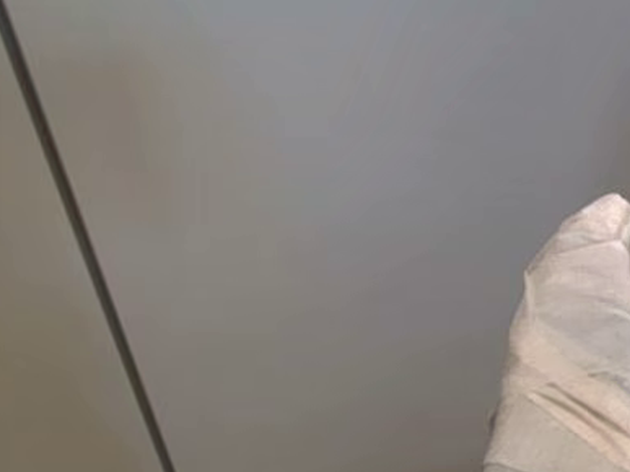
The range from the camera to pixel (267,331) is 43.6 centimeters.
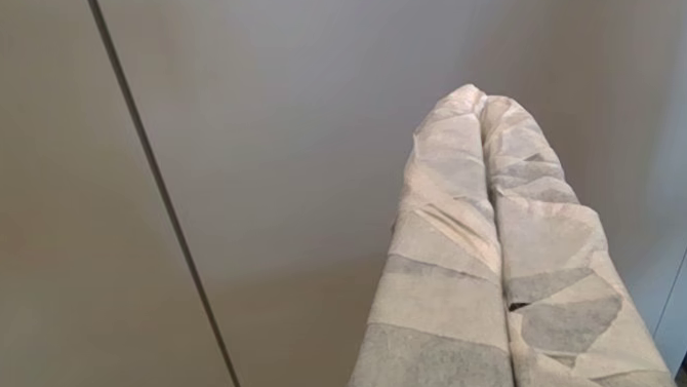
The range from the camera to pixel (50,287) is 45.9 centimeters.
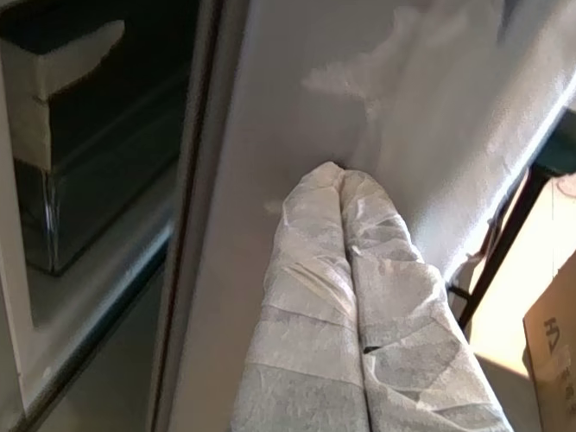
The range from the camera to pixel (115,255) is 35.9 centimeters.
